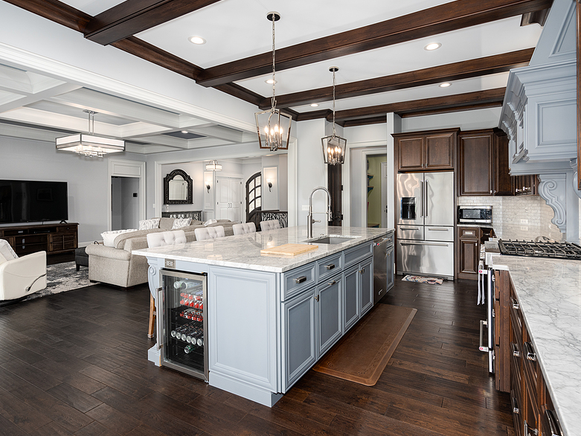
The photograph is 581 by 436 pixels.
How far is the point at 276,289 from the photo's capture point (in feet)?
6.86

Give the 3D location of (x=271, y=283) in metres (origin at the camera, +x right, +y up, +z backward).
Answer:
(-0.12, -0.41, -2.10)

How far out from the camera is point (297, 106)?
544cm

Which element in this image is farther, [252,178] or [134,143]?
[252,178]

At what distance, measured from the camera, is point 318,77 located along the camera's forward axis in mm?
4375

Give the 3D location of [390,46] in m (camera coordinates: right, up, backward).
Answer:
(1.07, 1.84, -3.49)

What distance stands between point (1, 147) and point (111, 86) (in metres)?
5.98

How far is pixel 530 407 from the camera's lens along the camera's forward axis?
121 cm

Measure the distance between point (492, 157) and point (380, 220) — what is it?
3.71 meters

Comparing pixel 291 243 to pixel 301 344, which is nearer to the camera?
pixel 301 344

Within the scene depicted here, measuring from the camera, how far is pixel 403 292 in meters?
4.68

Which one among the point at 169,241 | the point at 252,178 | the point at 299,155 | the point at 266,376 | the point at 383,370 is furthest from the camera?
the point at 252,178

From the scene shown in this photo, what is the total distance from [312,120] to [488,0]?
366 centimetres

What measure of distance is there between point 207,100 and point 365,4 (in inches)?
99.3

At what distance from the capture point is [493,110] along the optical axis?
17.7ft

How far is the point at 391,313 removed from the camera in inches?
150

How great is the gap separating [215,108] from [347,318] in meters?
3.35

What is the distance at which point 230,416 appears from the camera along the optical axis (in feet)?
6.70

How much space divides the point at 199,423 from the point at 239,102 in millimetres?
4334

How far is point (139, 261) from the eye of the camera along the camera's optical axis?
16.7 feet

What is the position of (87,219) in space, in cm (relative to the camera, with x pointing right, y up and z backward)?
(-533, -5, -876)

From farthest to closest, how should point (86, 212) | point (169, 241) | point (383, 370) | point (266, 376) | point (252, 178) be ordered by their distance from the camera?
point (252, 178), point (86, 212), point (169, 241), point (383, 370), point (266, 376)
